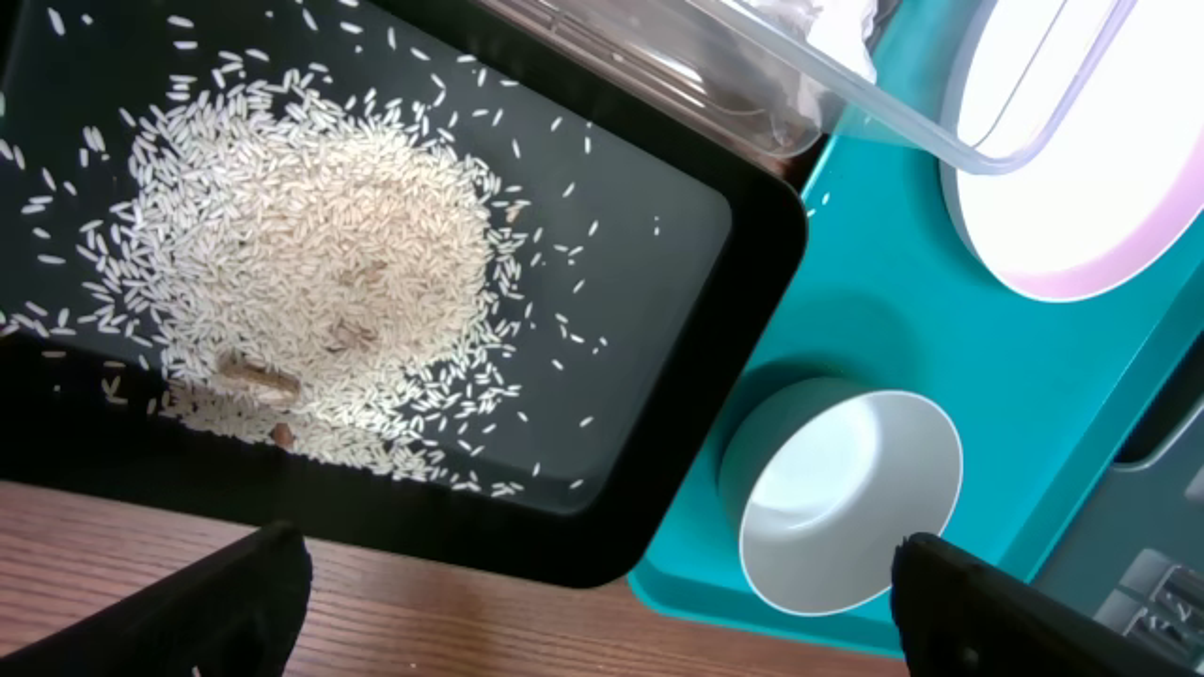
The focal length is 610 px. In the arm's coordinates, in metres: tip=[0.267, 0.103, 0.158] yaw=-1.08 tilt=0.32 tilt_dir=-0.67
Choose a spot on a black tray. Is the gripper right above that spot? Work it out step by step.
Black tray: pixel (687, 264)
Going straight down, the gripper lands at: (481, 294)
Gap right in the picture ≈ 0.090 m
Gap up in the picture ≈ 0.007 m
Picture right, in the arm's axes = (cos(yaw), sin(yaw)) = (cos(-1.08), sin(-1.08)) = (0.471, -0.882)
Picture up, in the arm's axes = (-sin(yaw), cos(yaw)) = (0.882, 0.471)
Move = gap right × picture right + gap up × picture up = 0.090 × (0.471, -0.882) + 0.007 × (0.882, 0.471) = (0.049, -0.076) m
Target = tip + move = (0.267, 0.103) + (0.049, -0.076) = (0.316, 0.027) m
Distance to move = √(0.049² + (-0.076)²) = 0.090 m
Lined up (within 0.02 m)? 0.090 ≥ 0.02, so no
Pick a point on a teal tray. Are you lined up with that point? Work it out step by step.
Teal tray: pixel (896, 318)
Going straight down, the gripper lands at: (481, 294)
Gap right in the picture ≈ 0.210 m
Gap up in the picture ≈ -0.027 m
Picture right, in the arm's axes = (cos(yaw), sin(yaw)) = (cos(-1.08), sin(-1.08)) = (0.471, -0.882)
Picture up, in the arm's axes = (-sin(yaw), cos(yaw)) = (0.882, 0.471)
Move = gap right × picture right + gap up × picture up = 0.210 × (0.471, -0.882) + (-0.027) × (0.882, 0.471) = (0.075, -0.198) m
Target = tip + move = (0.267, 0.103) + (0.075, -0.198) = (0.342, -0.095) m
Distance to move = √(0.075² + (-0.198)²) = 0.212 m
Lined up (within 0.02 m)? 0.212 ≥ 0.02, so no
